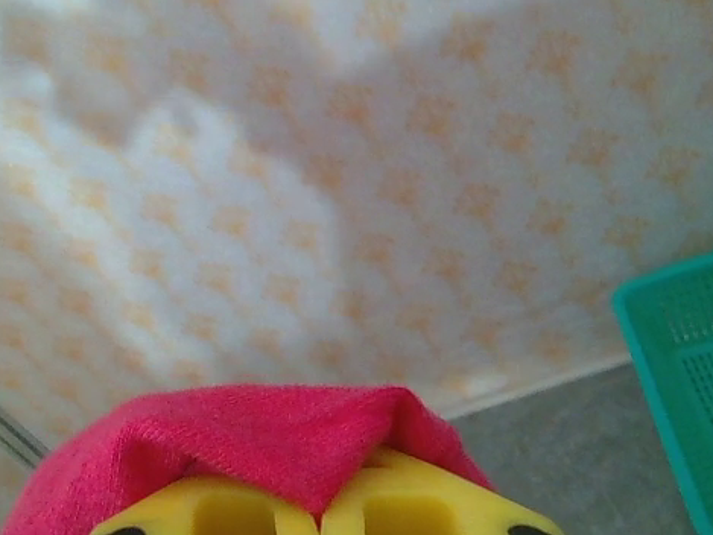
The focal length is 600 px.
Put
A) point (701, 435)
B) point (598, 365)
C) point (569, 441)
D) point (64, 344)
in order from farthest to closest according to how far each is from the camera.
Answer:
point (64, 344)
point (598, 365)
point (569, 441)
point (701, 435)

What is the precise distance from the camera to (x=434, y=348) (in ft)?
2.79

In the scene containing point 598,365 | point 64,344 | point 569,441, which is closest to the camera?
point 569,441

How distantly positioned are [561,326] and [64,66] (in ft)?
2.31

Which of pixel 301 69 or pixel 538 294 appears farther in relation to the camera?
pixel 538 294

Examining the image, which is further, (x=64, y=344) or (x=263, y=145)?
(x=64, y=344)

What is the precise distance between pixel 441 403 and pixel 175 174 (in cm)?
50.3

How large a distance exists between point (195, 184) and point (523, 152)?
39.6 cm

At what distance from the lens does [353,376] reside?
0.89 metres

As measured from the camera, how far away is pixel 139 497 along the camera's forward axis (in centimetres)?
7.6

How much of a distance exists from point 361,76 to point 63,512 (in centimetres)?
61.9

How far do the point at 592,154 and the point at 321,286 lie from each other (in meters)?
0.37

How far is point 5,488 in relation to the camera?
0.96 meters

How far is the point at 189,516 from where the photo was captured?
0.221ft

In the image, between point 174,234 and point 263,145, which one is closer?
point 263,145

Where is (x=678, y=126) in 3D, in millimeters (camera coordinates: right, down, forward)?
(353, -155, 661)

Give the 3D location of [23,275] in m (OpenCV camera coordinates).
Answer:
(-0.476, 0.012, 0.820)

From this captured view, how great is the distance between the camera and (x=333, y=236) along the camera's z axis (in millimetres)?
760

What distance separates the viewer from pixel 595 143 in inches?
26.62

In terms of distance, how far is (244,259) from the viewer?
30.95 inches

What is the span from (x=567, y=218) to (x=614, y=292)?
0.354 feet

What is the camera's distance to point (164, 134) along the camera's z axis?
69.4 centimetres

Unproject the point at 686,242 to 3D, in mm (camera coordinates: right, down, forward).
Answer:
(399, -31, 739)
